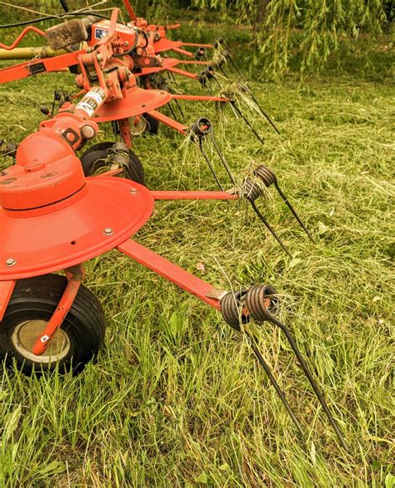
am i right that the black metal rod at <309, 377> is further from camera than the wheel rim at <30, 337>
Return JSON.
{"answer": false}
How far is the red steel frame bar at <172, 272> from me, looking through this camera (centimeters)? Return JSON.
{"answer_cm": 174.1}
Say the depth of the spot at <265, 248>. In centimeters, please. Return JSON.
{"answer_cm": 256.7}
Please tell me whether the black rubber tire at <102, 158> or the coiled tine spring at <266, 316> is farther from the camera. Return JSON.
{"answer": "black rubber tire"}
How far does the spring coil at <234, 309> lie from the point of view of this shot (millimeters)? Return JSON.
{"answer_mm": 1583}
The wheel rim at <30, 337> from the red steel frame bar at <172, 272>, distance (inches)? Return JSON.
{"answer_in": 20.2}
